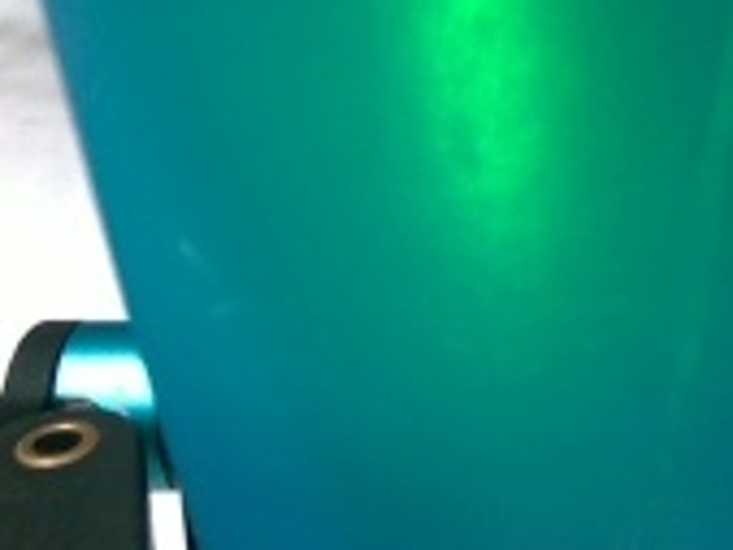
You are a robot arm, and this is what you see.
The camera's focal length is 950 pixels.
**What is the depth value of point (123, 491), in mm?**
around 73 mm

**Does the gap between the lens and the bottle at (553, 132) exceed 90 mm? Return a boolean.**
false

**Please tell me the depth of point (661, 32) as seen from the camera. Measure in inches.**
around 1.5 in

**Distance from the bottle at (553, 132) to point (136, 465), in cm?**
around 4.8 cm

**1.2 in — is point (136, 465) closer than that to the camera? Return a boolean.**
false

